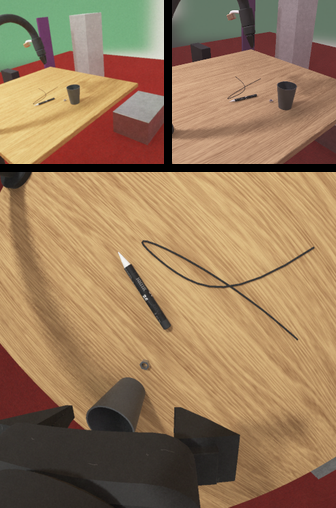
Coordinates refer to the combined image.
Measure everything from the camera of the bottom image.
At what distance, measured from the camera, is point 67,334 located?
1.428 ft

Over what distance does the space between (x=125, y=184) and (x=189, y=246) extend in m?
0.15

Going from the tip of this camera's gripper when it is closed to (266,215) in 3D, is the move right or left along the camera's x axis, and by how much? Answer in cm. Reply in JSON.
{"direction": "right", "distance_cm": 17.4}

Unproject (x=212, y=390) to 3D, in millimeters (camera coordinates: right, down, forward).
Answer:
(81, 92, 415)

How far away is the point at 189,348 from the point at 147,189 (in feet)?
0.89

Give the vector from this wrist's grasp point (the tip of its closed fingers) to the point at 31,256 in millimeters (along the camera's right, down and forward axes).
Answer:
(-240, -213, 240)

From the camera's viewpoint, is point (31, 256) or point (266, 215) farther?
point (31, 256)

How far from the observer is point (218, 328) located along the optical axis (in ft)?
1.21

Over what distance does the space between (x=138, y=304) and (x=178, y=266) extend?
0.305 ft

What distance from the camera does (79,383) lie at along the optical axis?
18.78 inches

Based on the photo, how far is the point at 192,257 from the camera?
33.6cm

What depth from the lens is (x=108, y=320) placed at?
1.330ft

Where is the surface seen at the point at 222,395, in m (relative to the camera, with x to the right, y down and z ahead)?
(0.100, 0.104, 0.416)

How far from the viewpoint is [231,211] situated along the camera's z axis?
0.975ft

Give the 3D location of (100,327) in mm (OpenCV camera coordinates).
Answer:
(-123, -23, 413)

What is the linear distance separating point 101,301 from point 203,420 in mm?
328

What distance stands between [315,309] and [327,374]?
131mm

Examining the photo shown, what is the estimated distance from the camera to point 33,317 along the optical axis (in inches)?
17.32

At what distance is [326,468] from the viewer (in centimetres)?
123.0

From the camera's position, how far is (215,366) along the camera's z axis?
396 mm

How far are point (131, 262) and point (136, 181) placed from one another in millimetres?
134
